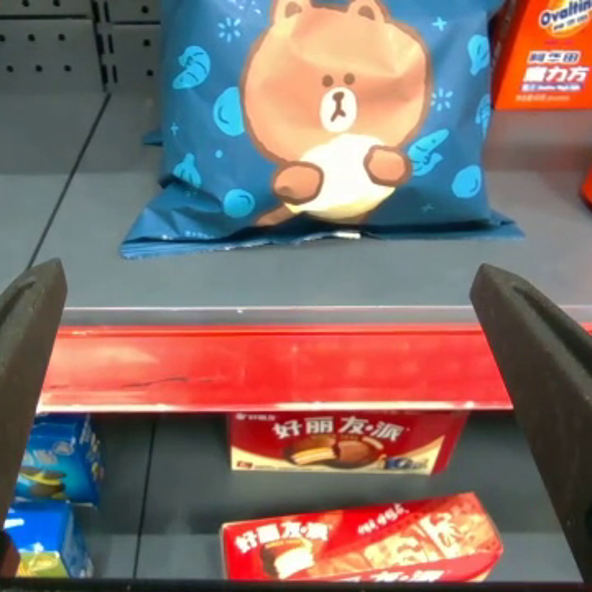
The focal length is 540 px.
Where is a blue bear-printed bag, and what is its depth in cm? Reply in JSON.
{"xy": [326, 112], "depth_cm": 23.6}
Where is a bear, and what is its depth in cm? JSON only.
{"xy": [337, 79], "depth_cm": 23.2}
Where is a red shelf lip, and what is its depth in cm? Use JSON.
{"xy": [231, 369], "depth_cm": 24.1}
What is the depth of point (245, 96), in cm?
23.6
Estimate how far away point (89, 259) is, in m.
0.274
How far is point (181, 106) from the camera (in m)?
0.252
